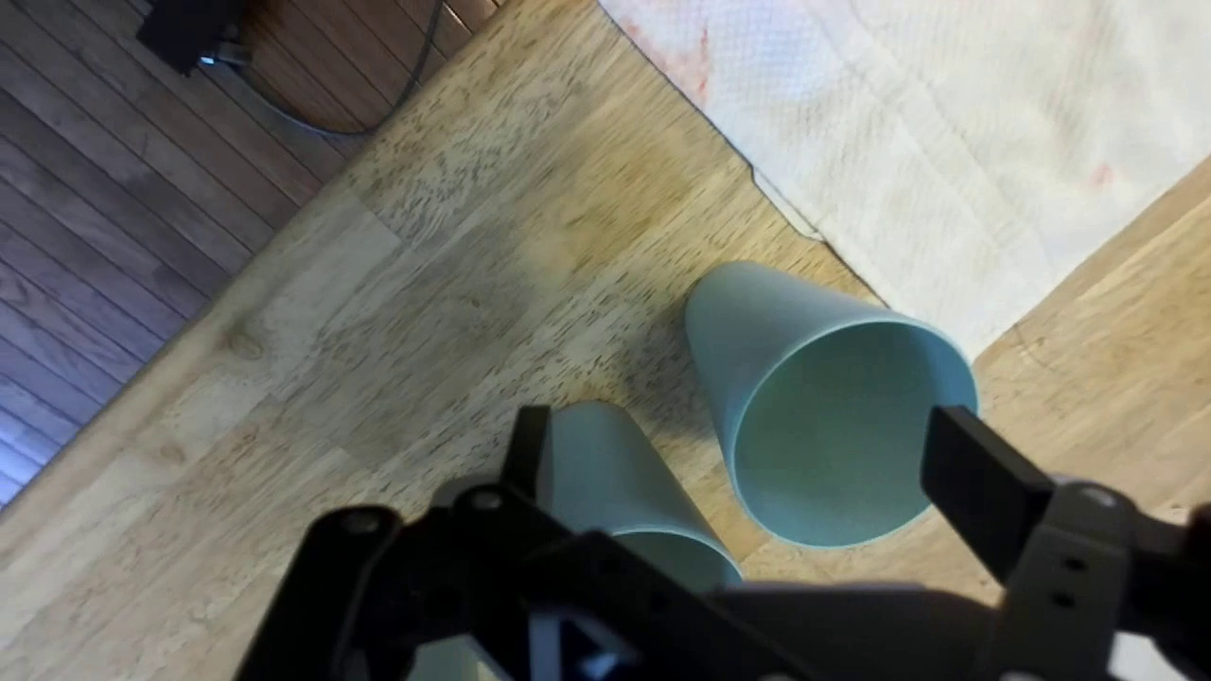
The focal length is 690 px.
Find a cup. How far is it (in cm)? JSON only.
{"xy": [826, 372], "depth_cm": 30.8}
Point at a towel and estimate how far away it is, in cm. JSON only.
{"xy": [960, 133], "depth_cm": 32.9}
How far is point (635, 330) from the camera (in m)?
0.35
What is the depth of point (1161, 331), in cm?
39.6
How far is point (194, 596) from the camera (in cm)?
36.6
